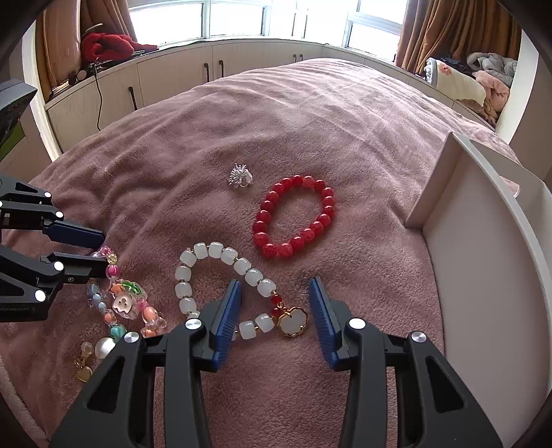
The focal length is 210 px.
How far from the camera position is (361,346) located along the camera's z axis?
6.3 centimetres

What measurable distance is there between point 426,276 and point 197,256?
0.163 m

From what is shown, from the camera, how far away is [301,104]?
257 millimetres

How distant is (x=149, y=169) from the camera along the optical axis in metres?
0.166

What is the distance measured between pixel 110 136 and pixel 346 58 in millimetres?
1668

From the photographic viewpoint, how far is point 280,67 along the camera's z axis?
1.359ft

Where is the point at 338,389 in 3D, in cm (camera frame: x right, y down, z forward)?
(3.3, 8.5, 8.5)

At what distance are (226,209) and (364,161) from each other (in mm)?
142

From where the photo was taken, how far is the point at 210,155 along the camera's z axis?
6.98 inches

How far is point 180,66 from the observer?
0.588m

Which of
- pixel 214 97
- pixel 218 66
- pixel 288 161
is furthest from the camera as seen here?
pixel 218 66

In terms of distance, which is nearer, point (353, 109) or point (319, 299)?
point (319, 299)

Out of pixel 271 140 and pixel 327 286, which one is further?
pixel 271 140

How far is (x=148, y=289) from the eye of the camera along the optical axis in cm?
11.1

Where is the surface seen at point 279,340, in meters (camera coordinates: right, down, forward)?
(0.002, 0.059, 0.102)

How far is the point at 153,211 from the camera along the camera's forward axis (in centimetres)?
14.3
